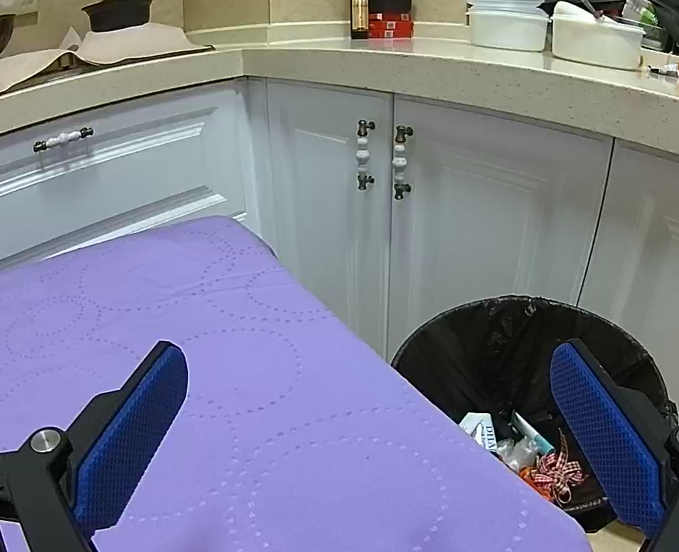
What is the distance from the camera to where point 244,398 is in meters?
0.29

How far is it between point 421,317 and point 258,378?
1.779 feet

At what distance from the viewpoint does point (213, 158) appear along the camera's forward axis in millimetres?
920

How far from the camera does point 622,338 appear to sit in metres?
0.41

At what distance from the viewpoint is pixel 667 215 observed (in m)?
0.42

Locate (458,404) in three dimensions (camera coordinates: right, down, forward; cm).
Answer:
(13.1, 14.8, 48.0)

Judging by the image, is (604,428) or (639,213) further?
(639,213)

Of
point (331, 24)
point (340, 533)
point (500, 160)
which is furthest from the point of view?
point (331, 24)

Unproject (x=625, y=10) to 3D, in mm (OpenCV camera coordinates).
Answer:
(624, -565, 697)

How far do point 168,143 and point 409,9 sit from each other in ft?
2.50

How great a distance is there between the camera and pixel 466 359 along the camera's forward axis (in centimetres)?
49.1

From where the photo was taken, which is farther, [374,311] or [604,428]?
[374,311]

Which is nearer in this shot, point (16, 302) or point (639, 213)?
point (16, 302)

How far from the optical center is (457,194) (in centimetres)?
63.9

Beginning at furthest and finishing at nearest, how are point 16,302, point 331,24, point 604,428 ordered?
point 331,24 > point 16,302 > point 604,428

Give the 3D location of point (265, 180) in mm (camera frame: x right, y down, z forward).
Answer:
(-171, -215, 993)

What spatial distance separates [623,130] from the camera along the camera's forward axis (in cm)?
39.6

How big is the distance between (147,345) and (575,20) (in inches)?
29.21

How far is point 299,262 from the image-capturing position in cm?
102.4

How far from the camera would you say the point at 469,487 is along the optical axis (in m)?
0.22

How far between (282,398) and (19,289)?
0.33 meters

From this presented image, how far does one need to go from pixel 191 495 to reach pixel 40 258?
2.316 ft

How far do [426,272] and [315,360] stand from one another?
46.5cm
